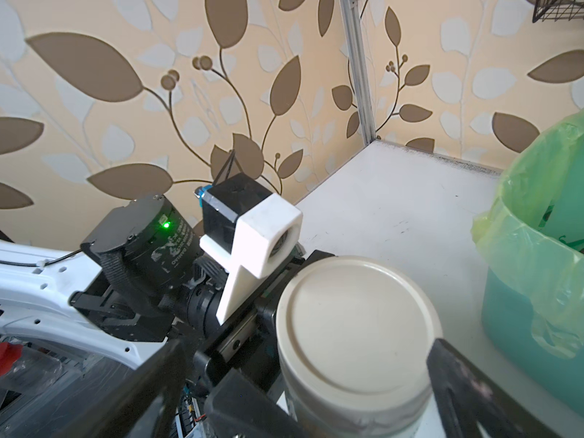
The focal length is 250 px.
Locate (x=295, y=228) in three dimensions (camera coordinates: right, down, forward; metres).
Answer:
(0.002, 0.005, 0.136)

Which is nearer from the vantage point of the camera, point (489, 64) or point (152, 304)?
point (152, 304)

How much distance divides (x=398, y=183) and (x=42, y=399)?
39.68 inches

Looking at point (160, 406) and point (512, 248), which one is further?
point (512, 248)

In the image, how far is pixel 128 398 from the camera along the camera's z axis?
0.07 meters

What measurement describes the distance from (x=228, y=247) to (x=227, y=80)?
1.860 feet

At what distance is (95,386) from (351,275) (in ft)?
2.37

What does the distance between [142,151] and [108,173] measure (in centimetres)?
7.9

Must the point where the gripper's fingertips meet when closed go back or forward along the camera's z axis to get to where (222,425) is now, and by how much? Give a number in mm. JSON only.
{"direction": "forward", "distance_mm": 25}

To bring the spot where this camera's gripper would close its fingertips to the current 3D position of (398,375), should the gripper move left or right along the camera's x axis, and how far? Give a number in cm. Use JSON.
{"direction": "right", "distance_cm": 3.9}

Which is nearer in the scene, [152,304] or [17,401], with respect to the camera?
[152,304]

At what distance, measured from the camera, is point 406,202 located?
0.61 m

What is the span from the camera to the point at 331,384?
101 mm

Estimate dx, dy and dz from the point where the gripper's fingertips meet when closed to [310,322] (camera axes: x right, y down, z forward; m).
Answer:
(0.004, -0.002, 0.025)

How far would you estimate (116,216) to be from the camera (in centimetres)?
20.1

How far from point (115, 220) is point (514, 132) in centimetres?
74.1

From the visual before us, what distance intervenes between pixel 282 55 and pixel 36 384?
976 mm

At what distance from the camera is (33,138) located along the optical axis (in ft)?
1.52

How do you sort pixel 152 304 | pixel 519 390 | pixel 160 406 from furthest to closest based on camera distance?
pixel 519 390 → pixel 152 304 → pixel 160 406

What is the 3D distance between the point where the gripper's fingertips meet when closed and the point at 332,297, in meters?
0.04

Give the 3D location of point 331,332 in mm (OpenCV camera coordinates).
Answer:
(19, 50, 117)

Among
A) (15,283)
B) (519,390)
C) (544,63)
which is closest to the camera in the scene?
(15,283)

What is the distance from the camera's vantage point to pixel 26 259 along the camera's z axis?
266 millimetres

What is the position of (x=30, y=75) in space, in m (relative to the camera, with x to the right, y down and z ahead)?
(-0.441, -0.227, 0.431)

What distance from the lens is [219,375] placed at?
15.3cm

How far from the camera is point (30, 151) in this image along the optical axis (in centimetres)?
46.7

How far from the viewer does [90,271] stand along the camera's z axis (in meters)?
0.25
